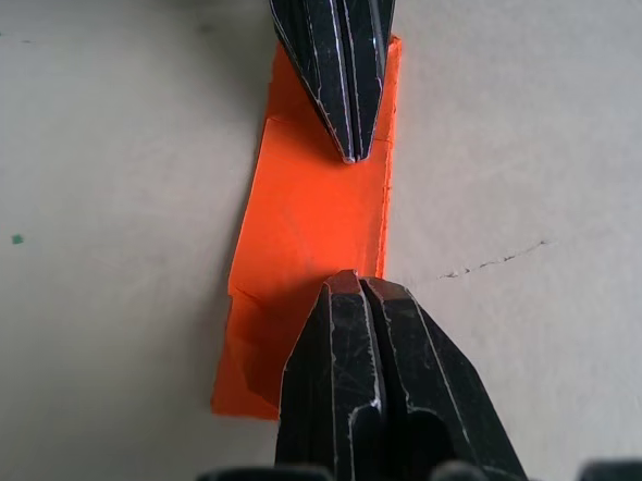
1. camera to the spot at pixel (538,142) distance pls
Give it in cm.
12.3 cm.
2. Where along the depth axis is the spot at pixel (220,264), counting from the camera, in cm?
About 11.1 cm from the camera.
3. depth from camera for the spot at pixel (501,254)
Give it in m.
It's about 0.112 m away.
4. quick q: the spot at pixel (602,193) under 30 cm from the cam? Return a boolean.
True
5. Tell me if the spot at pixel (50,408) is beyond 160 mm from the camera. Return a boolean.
False
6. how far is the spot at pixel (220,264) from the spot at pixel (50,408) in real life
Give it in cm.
roughly 5.0 cm
